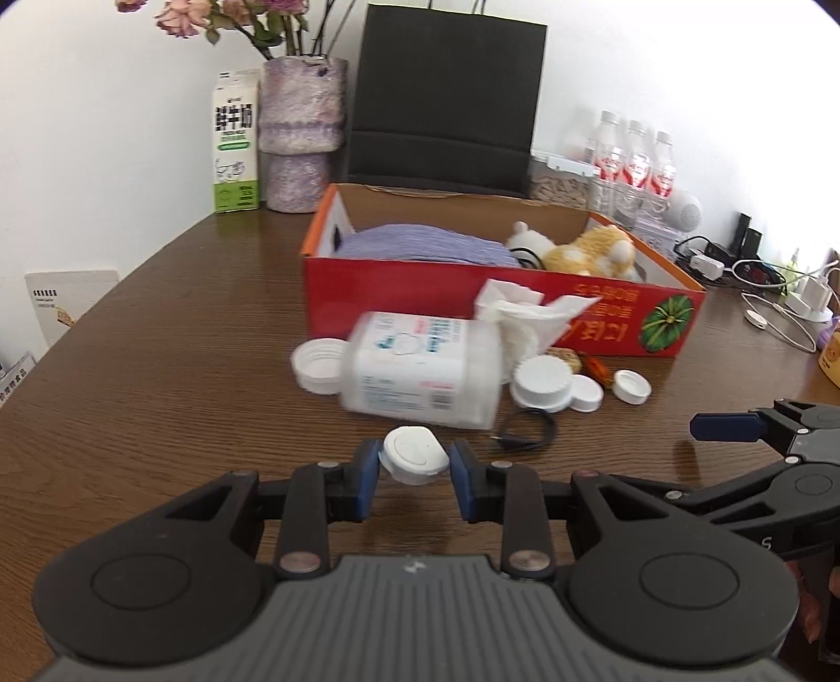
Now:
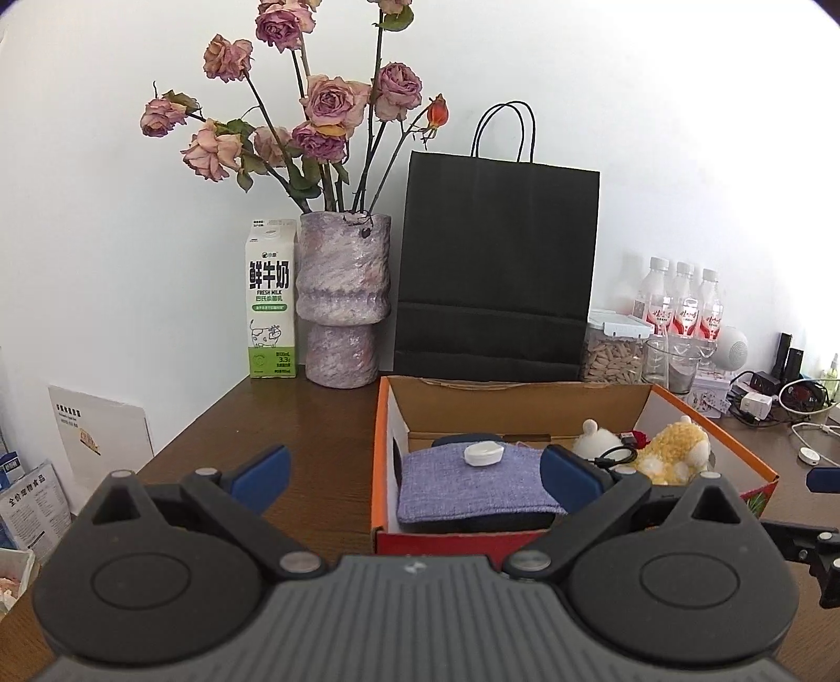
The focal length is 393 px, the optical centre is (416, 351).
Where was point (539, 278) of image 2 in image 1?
[484, 112]
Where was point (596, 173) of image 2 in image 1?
[544, 26]
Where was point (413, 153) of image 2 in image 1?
[370, 5]
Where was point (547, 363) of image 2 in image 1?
[492, 189]
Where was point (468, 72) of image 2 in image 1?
out of view
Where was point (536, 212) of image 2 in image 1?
[484, 55]
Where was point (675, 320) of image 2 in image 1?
[624, 171]
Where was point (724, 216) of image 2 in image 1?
[684, 90]
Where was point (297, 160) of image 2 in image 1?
[262, 17]
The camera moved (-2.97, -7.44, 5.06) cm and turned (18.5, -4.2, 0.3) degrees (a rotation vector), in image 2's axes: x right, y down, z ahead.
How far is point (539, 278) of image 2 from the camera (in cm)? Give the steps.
Same point in image 1: (484, 112)
Lens distortion: too large to triangulate
Estimated depth: about 48.5 cm
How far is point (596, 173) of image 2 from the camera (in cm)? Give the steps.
Same point in image 1: (544, 26)
Lens distortion: too large to triangulate
Estimated depth: about 43.1 cm
